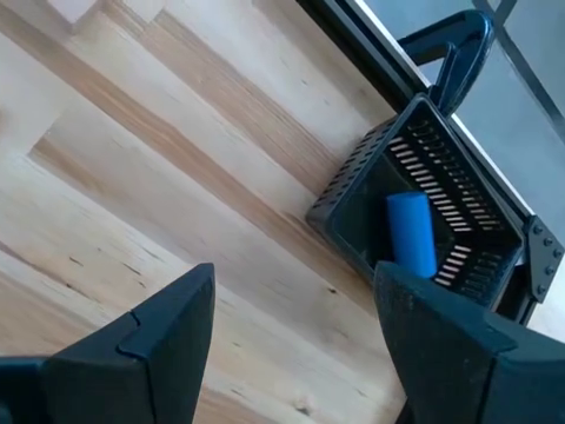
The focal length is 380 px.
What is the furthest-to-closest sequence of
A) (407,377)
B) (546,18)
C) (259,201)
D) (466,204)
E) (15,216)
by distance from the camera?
(546,18) > (466,204) > (259,201) > (15,216) > (407,377)

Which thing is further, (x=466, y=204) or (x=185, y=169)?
(x=466, y=204)

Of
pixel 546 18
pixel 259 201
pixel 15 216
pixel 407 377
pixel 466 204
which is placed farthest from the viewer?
pixel 546 18

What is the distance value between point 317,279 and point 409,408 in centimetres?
14.4

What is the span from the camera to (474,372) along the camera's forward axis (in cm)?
6.6

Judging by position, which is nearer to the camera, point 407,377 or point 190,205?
point 407,377

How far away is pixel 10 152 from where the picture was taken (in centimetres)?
18.7

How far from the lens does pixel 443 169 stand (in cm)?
28.2

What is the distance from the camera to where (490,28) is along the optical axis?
0.285 m

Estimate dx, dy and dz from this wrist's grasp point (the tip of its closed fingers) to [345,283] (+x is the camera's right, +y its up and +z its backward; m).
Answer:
(0.043, -0.035, -0.184)

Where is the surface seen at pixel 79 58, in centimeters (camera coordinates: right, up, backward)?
(-11.0, 8.3, -20.0)

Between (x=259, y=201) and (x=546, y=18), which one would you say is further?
(x=546, y=18)

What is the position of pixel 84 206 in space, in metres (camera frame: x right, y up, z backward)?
(-0.110, 0.003, -0.205)

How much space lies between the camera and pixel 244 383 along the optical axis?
0.842 ft

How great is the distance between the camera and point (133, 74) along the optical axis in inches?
8.40

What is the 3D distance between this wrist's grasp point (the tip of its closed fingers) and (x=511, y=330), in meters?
0.054

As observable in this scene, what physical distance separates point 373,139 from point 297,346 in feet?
0.509

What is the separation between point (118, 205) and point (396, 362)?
0.174 m

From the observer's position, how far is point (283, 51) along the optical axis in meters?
0.258

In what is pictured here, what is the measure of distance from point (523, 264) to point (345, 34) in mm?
264

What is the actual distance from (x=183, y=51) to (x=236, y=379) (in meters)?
0.213

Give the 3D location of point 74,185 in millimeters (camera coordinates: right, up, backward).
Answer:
(-114, 14, -202)

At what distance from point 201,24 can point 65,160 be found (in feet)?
0.377

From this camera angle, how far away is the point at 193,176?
0.765 feet

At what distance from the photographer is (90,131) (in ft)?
0.670

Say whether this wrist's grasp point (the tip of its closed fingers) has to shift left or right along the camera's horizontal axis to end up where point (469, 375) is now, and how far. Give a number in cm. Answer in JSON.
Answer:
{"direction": "right", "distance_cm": 2.7}

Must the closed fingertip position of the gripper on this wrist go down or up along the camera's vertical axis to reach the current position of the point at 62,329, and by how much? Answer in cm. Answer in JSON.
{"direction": "down", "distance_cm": 4.6}
